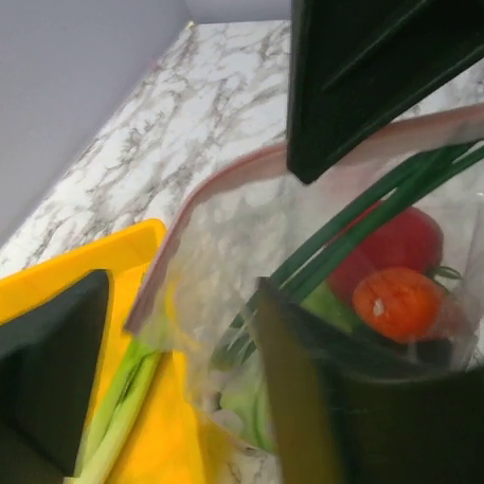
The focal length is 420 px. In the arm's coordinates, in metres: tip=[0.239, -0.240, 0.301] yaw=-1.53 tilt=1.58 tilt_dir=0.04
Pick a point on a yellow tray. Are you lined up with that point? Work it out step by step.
Yellow tray: pixel (171, 447)
Where the gripper would land, going straight down: (307, 458)
Error right in the picture ≈ -0.126 m
Error up in the picture ≈ 0.019 m
Picture right, in the arm's axes = (cos(yaw), sin(yaw)) = (cos(-1.53), sin(-1.53)) = (0.041, -0.999)
Picture up, in the arm's axes = (-sin(yaw), cos(yaw)) = (0.999, 0.041)
Move = error right × picture right + error up × picture up = -0.126 × (0.041, -0.999) + 0.019 × (0.999, 0.041) = (0.014, 0.127) m
Target = tip + move = (0.239, -0.240) + (0.014, 0.127) = (0.253, -0.113) m
Distance to move = √(0.014² + 0.127²) = 0.128 m
Lined up (within 0.02 m)? 0.128 ≥ 0.02, so no
